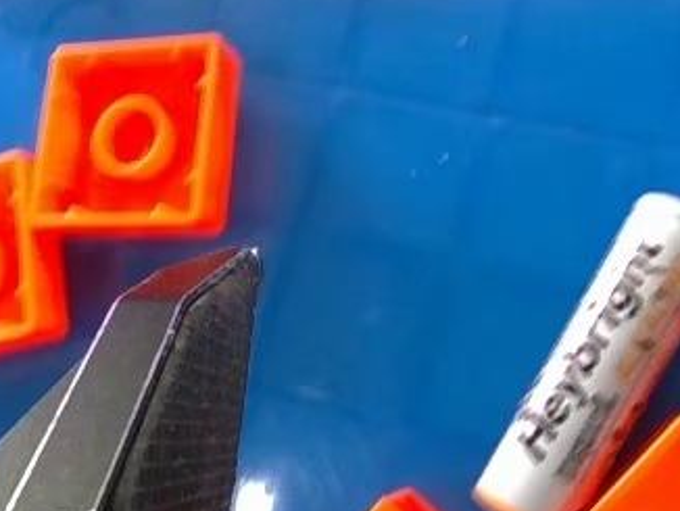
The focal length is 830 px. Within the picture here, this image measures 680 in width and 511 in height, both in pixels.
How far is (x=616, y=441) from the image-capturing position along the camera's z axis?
11.7cm

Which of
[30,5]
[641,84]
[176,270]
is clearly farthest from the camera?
[30,5]

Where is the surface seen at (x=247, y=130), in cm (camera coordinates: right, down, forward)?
(-1.8, -2.4, 15.8)

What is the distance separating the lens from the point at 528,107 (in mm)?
143

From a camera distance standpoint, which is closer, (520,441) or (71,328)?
(520,441)

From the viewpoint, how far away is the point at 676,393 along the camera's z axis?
12.5cm

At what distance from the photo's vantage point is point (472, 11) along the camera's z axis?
150 millimetres

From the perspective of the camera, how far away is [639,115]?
0.450 ft

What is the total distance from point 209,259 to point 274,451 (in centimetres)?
5.4

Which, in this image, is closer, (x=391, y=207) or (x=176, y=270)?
(x=176, y=270)

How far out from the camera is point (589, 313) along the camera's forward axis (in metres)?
0.119

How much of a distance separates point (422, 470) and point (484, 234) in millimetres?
41

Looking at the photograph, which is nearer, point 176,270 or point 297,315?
point 176,270

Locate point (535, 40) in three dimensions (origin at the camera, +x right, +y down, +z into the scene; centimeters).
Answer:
(3.5, -3.9, 14.5)

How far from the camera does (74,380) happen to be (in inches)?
2.87

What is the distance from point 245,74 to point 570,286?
0.243ft

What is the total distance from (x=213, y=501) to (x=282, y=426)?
61 millimetres

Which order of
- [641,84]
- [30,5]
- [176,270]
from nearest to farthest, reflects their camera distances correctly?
[176,270] → [641,84] → [30,5]

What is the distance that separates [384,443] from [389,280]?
0.090 feet

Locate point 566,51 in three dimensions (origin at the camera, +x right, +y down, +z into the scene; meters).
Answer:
(0.040, -0.036, 0.143)

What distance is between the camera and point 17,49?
181 millimetres

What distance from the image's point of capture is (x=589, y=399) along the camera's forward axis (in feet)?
0.381
